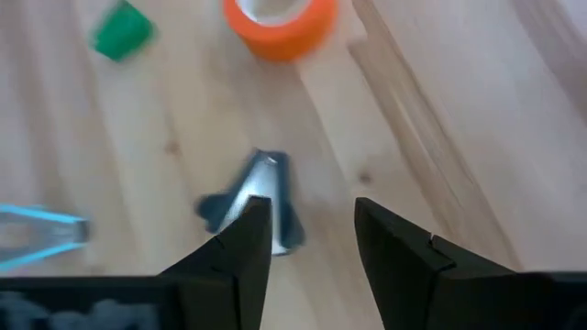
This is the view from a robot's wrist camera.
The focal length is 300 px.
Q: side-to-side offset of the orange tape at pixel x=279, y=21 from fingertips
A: 1.7cm left
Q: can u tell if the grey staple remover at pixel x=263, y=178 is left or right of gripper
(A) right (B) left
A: B
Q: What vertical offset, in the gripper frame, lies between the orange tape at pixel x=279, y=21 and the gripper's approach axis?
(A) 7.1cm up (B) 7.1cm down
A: A
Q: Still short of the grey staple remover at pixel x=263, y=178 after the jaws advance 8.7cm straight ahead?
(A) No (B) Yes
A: A
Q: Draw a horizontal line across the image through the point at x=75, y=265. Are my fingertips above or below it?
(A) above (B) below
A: A
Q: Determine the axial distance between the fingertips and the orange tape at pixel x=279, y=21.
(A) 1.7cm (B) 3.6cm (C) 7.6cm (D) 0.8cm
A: C
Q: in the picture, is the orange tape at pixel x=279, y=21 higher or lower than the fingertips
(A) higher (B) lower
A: A
